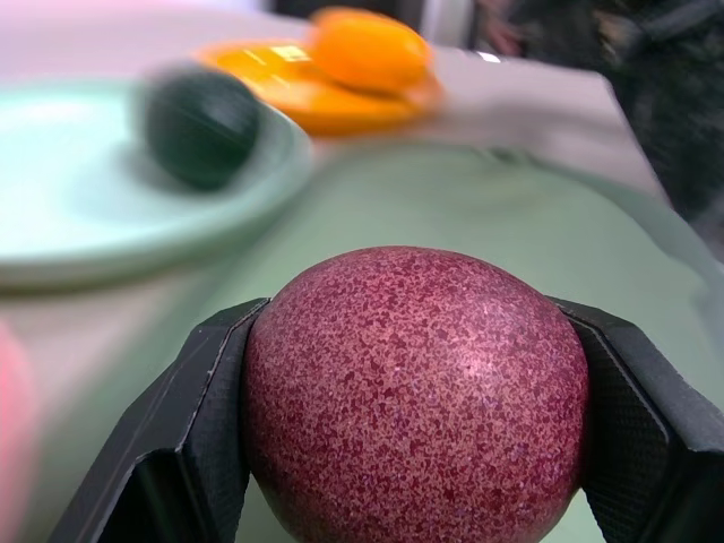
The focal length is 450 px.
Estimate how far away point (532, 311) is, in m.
0.074
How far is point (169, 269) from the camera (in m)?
0.167
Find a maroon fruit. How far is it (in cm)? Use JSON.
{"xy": [415, 385], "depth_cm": 6.3}
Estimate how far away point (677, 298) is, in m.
0.189
